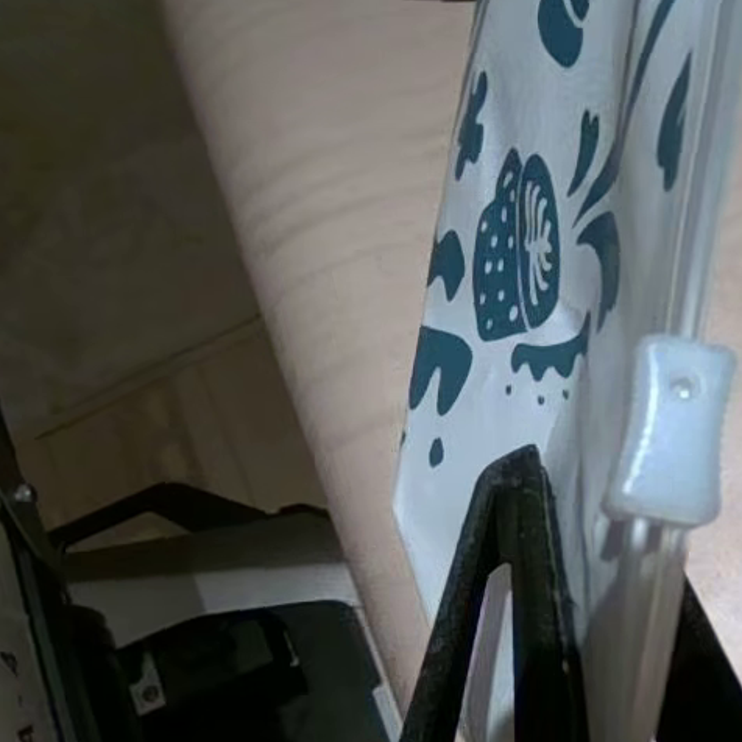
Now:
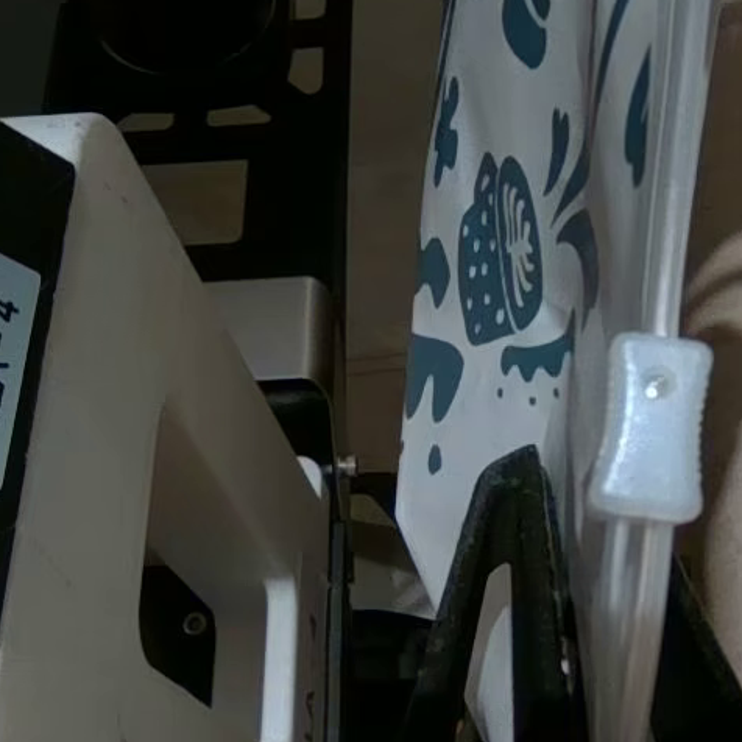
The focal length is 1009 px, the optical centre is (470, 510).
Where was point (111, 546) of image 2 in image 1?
out of view
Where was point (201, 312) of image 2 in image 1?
out of view
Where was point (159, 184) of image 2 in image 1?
out of view
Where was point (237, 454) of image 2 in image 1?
out of view
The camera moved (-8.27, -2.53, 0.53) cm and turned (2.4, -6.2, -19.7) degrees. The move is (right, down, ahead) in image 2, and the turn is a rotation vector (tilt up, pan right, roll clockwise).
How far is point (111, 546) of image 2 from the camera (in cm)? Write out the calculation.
Same point in image 1: out of view, so can't triangulate
Depth by eye ≈ 19.1 cm
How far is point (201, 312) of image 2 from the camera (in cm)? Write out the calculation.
Same point in image 1: out of view, so can't triangulate
Depth by eye ≈ 25.5 cm
